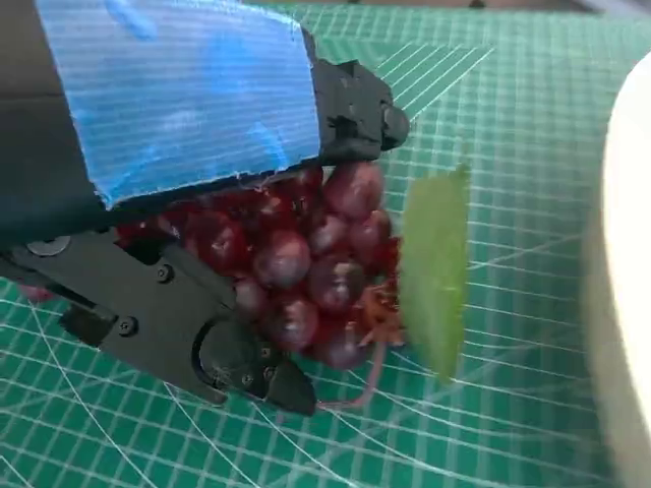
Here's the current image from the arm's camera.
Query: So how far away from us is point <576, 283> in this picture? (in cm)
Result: 15.2 cm
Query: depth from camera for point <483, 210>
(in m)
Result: 0.175 m
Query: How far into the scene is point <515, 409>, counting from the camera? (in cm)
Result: 12.9 cm
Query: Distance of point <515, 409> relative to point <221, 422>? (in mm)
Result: 98 mm
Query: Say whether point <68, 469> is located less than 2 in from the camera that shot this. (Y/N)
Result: N
